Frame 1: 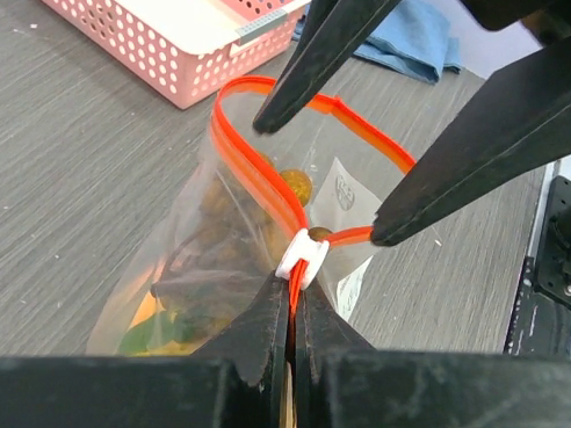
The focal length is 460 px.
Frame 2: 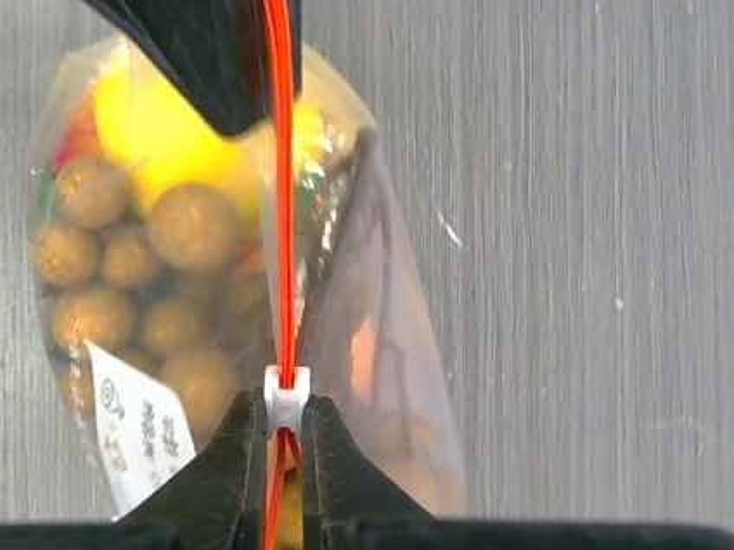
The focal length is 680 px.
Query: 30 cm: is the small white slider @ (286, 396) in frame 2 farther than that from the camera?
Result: No
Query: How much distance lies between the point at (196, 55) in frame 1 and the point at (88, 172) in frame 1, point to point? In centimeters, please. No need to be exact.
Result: 15 cm
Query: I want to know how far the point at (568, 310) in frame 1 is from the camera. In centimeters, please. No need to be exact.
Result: 47 cm
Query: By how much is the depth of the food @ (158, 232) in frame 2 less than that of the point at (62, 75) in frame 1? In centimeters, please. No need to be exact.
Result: 28 cm
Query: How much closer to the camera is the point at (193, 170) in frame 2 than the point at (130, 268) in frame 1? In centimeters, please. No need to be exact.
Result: 17 cm
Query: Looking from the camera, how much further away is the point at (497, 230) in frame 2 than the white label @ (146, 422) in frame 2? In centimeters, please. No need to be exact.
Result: 22 cm
